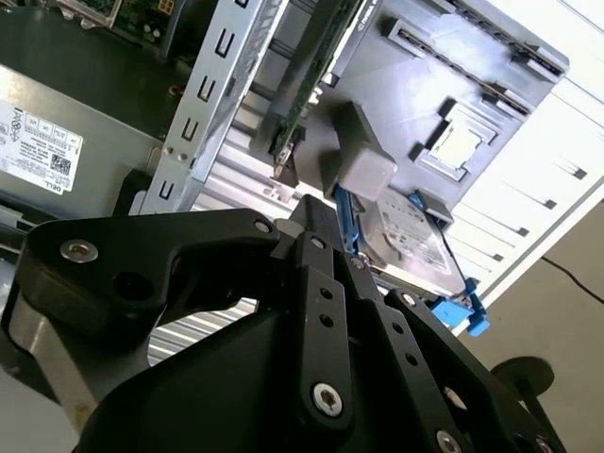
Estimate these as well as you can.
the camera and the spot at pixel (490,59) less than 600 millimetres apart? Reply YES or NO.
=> YES
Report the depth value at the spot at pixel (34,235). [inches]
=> That's 2.7 inches.
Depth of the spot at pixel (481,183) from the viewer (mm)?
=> Depth: 384 millimetres.
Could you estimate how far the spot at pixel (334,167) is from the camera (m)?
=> The spot at pixel (334,167) sits about 0.346 metres away.
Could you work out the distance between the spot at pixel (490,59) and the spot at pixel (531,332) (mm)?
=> approx 1714 millimetres
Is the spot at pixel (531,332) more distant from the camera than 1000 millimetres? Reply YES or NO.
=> YES
